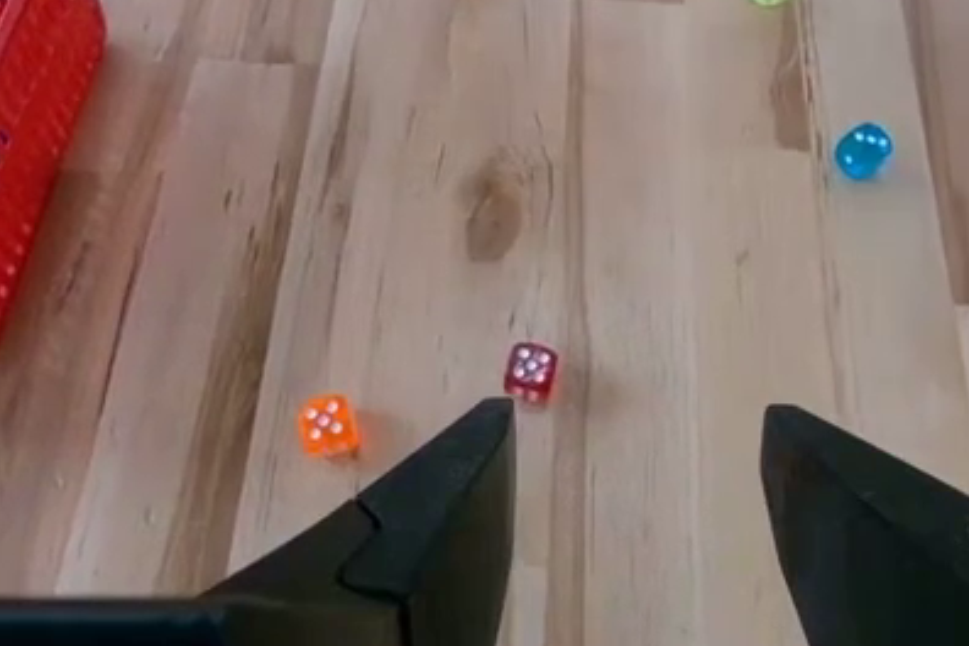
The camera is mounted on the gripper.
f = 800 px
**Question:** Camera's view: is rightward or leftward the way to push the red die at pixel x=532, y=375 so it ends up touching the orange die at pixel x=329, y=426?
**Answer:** leftward

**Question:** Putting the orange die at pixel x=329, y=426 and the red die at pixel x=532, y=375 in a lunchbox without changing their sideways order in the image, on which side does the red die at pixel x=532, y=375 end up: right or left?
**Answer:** right

